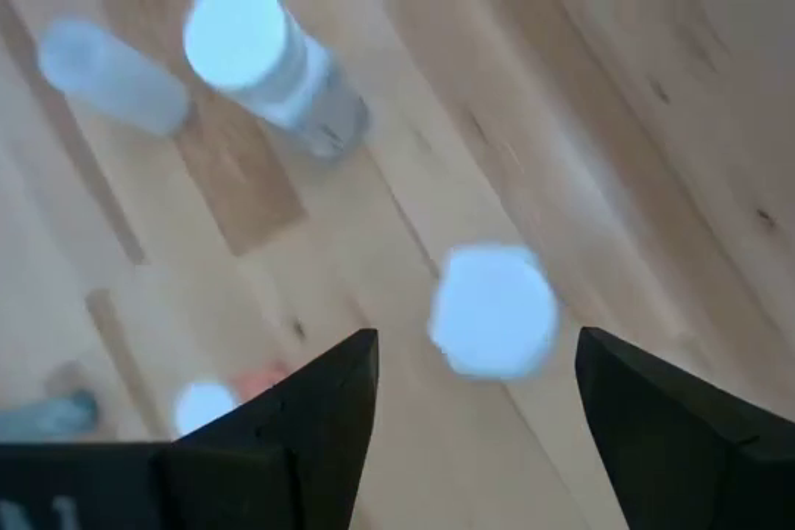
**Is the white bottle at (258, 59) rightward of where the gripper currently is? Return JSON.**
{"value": false}

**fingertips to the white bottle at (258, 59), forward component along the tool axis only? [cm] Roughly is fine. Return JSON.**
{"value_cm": 8}

